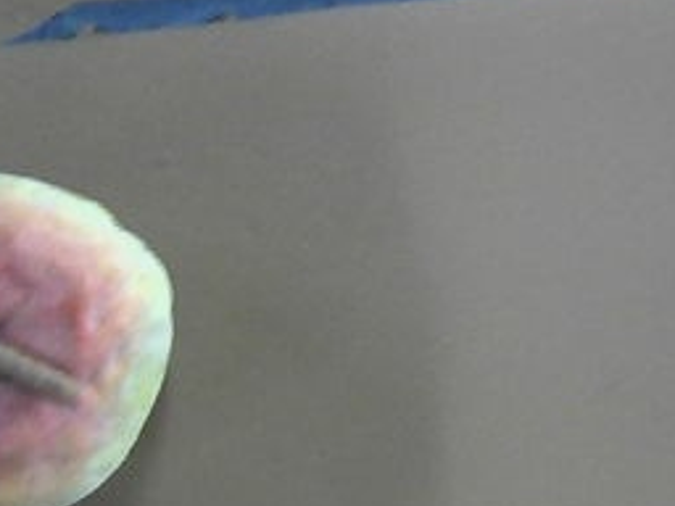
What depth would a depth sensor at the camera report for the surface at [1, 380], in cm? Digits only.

30

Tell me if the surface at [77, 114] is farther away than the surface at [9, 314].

yes

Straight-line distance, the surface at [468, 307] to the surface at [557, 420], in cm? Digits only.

4

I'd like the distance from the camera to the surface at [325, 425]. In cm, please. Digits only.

33

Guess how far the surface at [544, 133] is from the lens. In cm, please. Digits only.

34

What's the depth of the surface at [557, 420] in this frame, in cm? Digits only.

33

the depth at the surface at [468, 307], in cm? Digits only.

33

